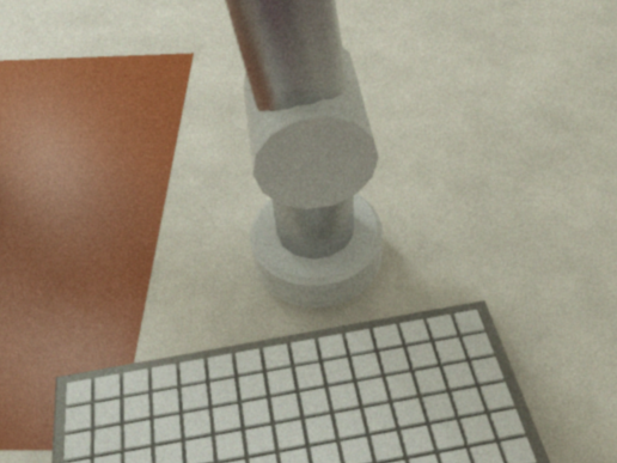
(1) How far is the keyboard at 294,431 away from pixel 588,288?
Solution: It comes to 24.0 centimeters.
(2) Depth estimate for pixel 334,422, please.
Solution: Roughly 46.0 centimeters from the viewpoint.
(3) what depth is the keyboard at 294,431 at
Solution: Around 45.5 centimeters.
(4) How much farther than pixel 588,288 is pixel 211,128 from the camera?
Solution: by 13.5 centimeters
